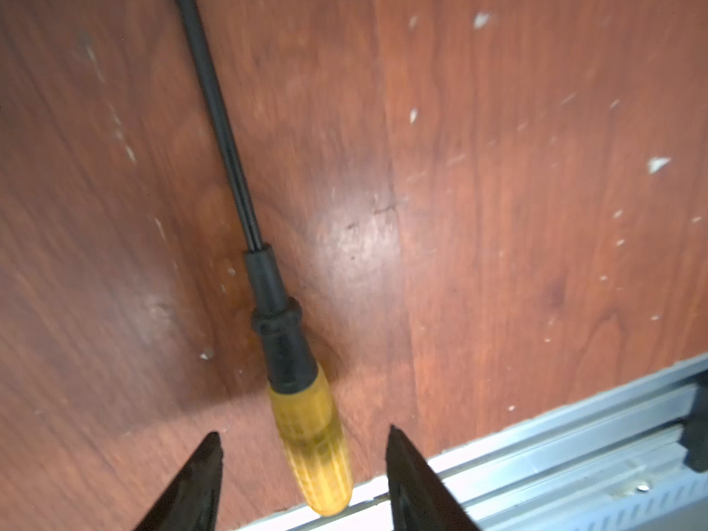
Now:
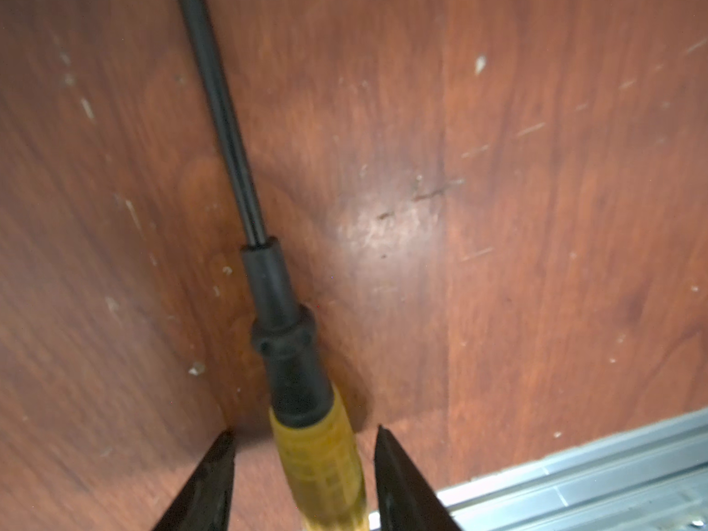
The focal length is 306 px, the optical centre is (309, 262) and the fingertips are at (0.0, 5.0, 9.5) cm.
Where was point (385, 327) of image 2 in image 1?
[358, 316]
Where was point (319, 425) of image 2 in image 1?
[306, 391]
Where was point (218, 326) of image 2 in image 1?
[224, 316]
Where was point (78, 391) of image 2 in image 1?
[109, 375]
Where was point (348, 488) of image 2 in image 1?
[332, 444]
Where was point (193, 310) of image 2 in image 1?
[205, 304]
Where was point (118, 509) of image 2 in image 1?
[136, 485]
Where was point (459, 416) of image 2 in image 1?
[426, 392]
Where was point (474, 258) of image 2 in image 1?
[424, 257]
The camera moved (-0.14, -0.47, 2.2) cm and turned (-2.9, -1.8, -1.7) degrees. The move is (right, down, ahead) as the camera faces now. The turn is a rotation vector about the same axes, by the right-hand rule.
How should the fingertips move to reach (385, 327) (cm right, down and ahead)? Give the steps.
Same point in image 1: (358, 316)
Lens distortion: small
Corrected for the turn = (358, 316) rotated by (2.9, 1.8, 1.7) degrees = (366, 302)
Disparity in y = 302 - 327 = -25 px
Pixels from centre = 302 - 262 = 40 px
Depth = (focal length * move down - pixels from centre * move ahead) / disparity = (306 * (-0.47) - 40 * 2.2) / (-25) = (-143.82 - 88) / (-25) = -231.82 / (-25) = 9.3 cm
Right of the camera = (x - centre x) * depth / focal length = (385 - 309) * 9.3 / 306 = 2.3 cm
Down from the camera = (y - centre y) * depth / focal length = (327 - 262) * 9.3 / 306 = 2.0 cm
From the fingertips = (right, down, depth) - fingertips = (2.3, 2.0, 9.3) - (0.0, 5.0, 9.5) = (2.3, -3.0, -0.2) cm
Between the fingers? no
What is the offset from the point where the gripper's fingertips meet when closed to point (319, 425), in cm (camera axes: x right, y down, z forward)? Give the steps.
Same point in image 1: (306, 391)
Lens distortion: small
Corrected for the turn = (306, 391) rotated by (2.9, 1.8, 1.7) degrees = (312, 373)
Disparity in y = 373 - 425 = -52 px
Pixels from centre = 373 - 262 = 111 px
Depth = (focal length * move down - pixels from centre * move ahead) / disparity = (306 * (-0.47) - 111 * 2.2) / (-52) = (-143.82 - 244.2) / (-52) = -388.02 / (-52) = 7.5 cm
Right of the camera ~ 0.3 cm
Down from the camera ~ 3.7 cm
From the fingertips = (right, down, depth) - fingertips = (0.3, 3.7, 7.5) - (0.0, 5.0, 9.5) = (0.3, -1.3, -2.0) cm
Between the fingers? no
